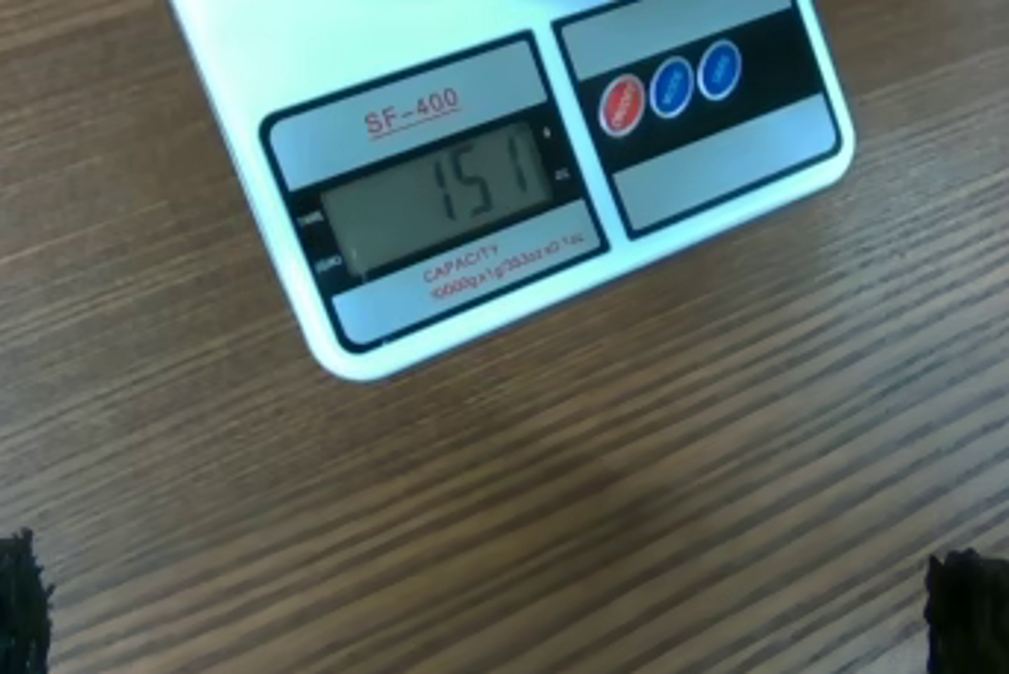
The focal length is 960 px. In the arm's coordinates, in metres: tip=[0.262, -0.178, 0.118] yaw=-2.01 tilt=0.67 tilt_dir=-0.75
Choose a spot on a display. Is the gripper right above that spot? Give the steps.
Display: pixel (472, 183)
Going straight down, the gripper lands at: (373, 506)
Error right in the picture: about 0.018 m
Error up in the picture: about 0.072 m
Picture right, in the arm's axes = (cos(yaw), sin(yaw)) = (cos(-2.01), sin(-2.01)) = (-0.425, -0.905)
Picture up, in the arm's axes = (-sin(yaw), cos(yaw)) = (0.905, -0.425)
Move = error right * picture right + error up * picture up = 0.018 * (-0.425, -0.905) + 0.072 * (0.905, -0.425) = (0.058, -0.047) m
Target = tip + move = (0.262, -0.178) + (0.058, -0.047) = (0.320, -0.225) m
Distance to move = sqrt(0.058^2 + (-0.047)^2) = 0.075 m
Lined up (within 0.02 m)? 0.075 >= 0.02, so no
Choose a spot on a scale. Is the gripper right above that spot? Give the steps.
Scale: pixel (525, 92)
Going straight down, the gripper lands at: (373, 506)
Error right in the picture: about 0.030 m
Error up in the picture: about 0.095 m
Picture right, in the arm's axes = (cos(yaw), sin(yaw)) = (cos(-2.01), sin(-2.01)) = (-0.425, -0.905)
Picture up, in the arm's axes = (-sin(yaw), cos(yaw)) = (0.905, -0.425)
Move = error right * picture right + error up * picture up = 0.030 * (-0.425, -0.905) + 0.095 * (0.905, -0.425) = (0.073, -0.068) m
Target = tip + move = (0.262, -0.178) + (0.073, -0.068) = (0.335, -0.246) m
Distance to move = sqrt(0.073^2 + (-0.068)^2) = 0.100 m
Lined up (within 0.02 m)? 0.100 >= 0.02, so no
